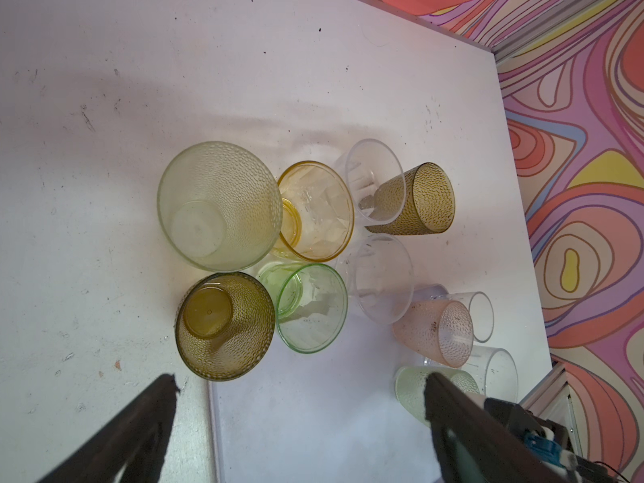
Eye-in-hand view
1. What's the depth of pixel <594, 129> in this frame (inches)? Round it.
about 25 in
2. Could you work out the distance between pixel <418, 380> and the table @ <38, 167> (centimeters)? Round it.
about 45 cm
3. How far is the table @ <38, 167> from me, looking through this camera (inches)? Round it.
about 8 in
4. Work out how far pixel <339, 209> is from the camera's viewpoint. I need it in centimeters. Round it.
about 27 cm
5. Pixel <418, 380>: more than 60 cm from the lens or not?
no
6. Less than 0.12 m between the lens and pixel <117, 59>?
no
